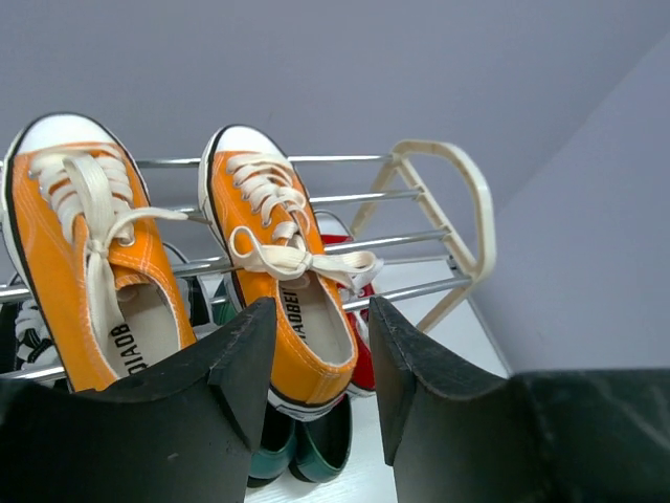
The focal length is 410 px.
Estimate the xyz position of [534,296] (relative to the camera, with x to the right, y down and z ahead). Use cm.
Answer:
(38.3, 7.5, 79.4)

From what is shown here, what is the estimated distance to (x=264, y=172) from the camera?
1.006 ft

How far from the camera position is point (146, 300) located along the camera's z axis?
23.5 centimetres

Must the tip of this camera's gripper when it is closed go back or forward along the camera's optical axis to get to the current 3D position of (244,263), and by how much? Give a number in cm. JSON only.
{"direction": "forward", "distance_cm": 10.7}

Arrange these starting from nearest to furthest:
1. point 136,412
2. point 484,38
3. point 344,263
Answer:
point 136,412, point 344,263, point 484,38

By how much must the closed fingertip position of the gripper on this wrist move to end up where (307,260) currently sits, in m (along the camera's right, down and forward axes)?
(-0.013, -0.014, 0.098)

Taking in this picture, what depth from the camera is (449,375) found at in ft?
0.248

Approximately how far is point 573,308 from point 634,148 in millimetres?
282

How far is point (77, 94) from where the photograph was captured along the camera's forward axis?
0.385 meters

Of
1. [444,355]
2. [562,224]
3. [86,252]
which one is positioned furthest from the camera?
[562,224]

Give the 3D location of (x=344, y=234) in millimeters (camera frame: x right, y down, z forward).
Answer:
(9, -31, 547)

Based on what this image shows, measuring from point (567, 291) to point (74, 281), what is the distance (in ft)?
2.501

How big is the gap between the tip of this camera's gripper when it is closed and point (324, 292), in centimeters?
11.4

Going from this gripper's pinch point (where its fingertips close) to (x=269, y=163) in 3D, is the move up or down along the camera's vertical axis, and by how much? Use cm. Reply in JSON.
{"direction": "up", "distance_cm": 8.7}

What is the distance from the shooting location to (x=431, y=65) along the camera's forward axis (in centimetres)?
49.4

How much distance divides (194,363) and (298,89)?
0.427 meters

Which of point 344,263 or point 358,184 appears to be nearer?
point 344,263

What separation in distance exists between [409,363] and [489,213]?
0.323 meters

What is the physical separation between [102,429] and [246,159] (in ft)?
0.904

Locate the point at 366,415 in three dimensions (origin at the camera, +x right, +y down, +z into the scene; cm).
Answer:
(4.6, 25.3, 65.5)

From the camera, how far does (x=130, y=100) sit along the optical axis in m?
0.406

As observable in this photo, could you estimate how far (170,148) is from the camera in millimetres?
469

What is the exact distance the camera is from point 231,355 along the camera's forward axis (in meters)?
0.096

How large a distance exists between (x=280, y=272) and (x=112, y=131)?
0.311m

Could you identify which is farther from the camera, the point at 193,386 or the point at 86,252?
the point at 86,252

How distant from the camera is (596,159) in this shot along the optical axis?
676mm

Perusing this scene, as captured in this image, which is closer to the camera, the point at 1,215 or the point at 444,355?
the point at 444,355
